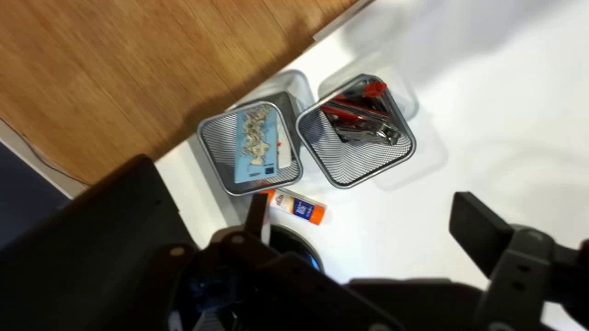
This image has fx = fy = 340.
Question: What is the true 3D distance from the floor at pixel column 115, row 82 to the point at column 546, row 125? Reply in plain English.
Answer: The direct distance between the floor at pixel column 115, row 82 and the point at column 546, row 125 works out to 1341 mm.

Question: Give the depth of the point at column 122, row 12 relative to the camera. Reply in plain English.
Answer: The camera sees the point at column 122, row 12 at a depth of 1168 mm.

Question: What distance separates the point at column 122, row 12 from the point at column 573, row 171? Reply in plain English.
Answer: Between the point at column 122, row 12 and the point at column 573, row 171, the distance is 1322 mm.

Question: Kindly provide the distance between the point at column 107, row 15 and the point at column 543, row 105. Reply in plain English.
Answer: A straight line from the point at column 107, row 15 to the point at column 543, row 105 would be 1311 mm long.

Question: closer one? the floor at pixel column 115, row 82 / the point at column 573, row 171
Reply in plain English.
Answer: Of the floor at pixel column 115, row 82 and the point at column 573, row 171, the camera is closer to the point at column 573, row 171.

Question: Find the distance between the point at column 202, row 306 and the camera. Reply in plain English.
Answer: The point at column 202, row 306 appears at a camera distance of 114 mm.

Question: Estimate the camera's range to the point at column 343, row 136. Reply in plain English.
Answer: The distance from the camera to the point at column 343, row 136 comes out to 433 mm.

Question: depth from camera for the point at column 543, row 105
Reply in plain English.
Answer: Looking through the camera, the point at column 543, row 105 is about 398 mm away.

